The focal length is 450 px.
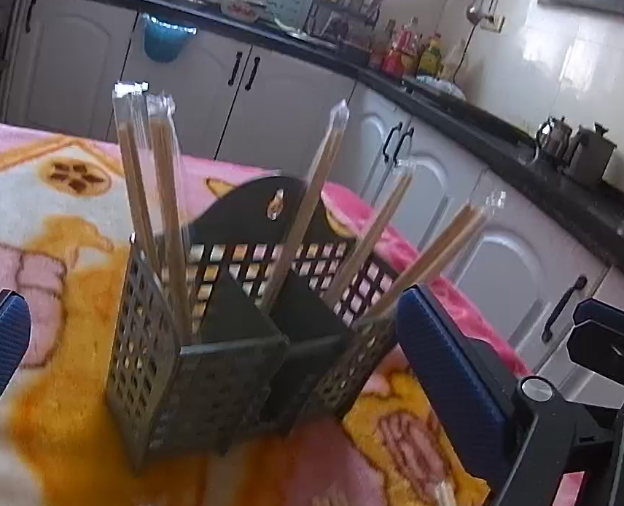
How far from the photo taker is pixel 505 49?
1605mm

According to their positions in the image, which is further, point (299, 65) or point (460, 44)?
point (460, 44)

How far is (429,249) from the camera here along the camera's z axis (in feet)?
0.960

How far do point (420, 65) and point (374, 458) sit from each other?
1.879m

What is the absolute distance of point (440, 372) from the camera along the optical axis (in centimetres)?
9.7

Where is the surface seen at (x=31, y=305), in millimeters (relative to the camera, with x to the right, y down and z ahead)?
(-204, 47, 288)

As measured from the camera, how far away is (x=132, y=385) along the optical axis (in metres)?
0.226

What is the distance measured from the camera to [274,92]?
4.987ft

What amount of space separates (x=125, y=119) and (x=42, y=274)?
196mm

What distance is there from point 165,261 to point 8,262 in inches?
7.33

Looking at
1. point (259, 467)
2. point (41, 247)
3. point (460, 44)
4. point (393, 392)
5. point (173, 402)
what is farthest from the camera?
point (460, 44)

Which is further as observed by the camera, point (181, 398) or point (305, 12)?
point (305, 12)

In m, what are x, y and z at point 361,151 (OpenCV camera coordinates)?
(0.170, -0.330, 1.475)

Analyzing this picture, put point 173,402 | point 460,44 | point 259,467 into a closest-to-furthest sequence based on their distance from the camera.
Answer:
point 173,402 < point 259,467 < point 460,44

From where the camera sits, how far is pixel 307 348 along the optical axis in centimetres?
24.1

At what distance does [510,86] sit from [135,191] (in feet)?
5.691

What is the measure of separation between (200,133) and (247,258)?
4.519 feet

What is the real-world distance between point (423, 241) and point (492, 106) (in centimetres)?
90.8

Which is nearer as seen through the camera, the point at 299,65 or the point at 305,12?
the point at 299,65

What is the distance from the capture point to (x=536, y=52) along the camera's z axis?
1.445 meters

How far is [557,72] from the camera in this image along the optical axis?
1350 mm

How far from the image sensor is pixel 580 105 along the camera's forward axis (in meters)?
1.252

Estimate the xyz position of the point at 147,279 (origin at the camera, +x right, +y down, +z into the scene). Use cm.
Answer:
(-7.7, 1.4, 20.4)
